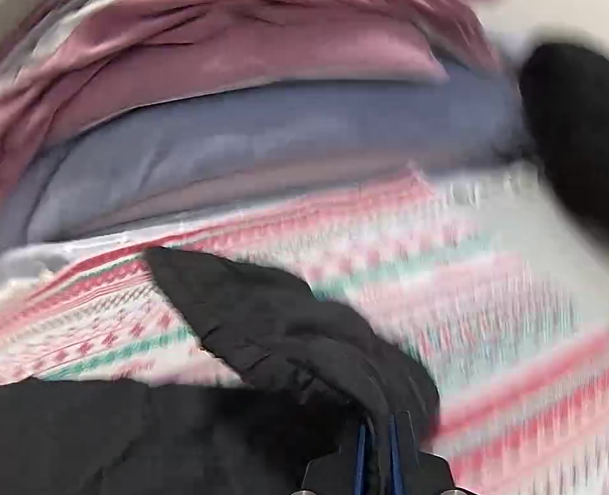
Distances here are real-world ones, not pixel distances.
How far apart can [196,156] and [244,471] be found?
360mm

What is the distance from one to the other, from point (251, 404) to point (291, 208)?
0.271 meters

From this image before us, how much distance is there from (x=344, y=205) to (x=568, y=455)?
348 mm

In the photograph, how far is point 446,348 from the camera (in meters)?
0.260

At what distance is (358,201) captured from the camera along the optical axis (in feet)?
1.519

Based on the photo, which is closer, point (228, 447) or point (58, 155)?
point (228, 447)

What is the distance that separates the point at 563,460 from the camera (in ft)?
0.561

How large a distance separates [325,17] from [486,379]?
410 mm

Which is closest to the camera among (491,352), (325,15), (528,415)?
(528,415)

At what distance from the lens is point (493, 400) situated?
218mm

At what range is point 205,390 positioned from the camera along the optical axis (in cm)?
25.0

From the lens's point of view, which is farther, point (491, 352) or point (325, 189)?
point (325, 189)

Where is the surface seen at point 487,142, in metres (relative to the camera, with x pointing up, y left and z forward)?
(0.152, -0.240, 0.486)

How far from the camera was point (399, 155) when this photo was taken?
479 mm

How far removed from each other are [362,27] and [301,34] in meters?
0.071

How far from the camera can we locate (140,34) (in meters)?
0.375

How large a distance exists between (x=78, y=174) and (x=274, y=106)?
263 millimetres

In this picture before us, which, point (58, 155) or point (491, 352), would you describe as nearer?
point (491, 352)

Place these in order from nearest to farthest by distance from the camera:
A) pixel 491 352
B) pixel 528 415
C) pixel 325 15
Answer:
pixel 528 415, pixel 491 352, pixel 325 15

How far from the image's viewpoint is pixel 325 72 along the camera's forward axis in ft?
1.406

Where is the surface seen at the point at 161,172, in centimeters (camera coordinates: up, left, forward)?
(9.5, 17.5, 45.6)

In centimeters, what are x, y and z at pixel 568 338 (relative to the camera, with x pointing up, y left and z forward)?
(-6.4, -20.2, 25.0)

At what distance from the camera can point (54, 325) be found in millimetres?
339
